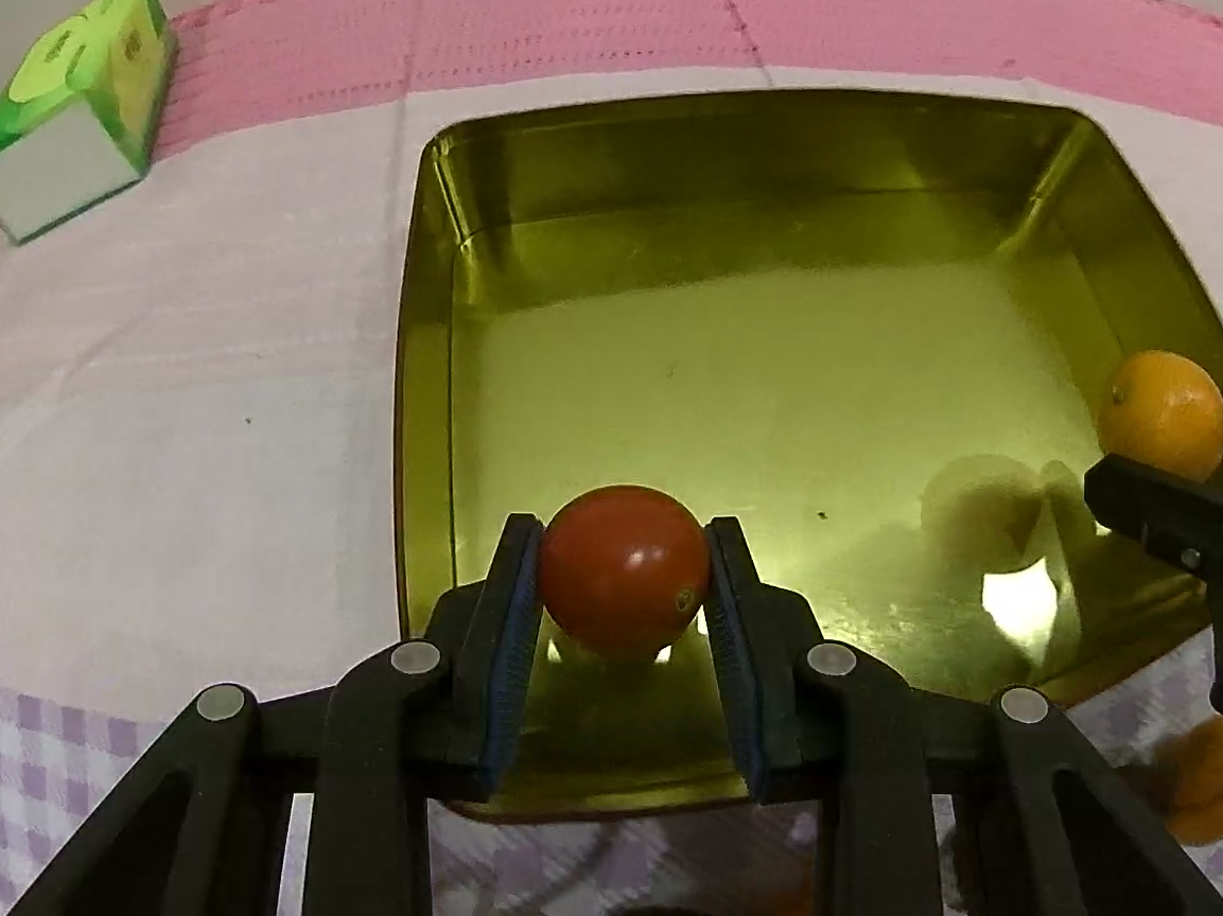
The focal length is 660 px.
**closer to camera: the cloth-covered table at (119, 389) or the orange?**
orange

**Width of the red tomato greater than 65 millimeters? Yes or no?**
no

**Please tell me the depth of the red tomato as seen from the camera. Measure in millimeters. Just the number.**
99

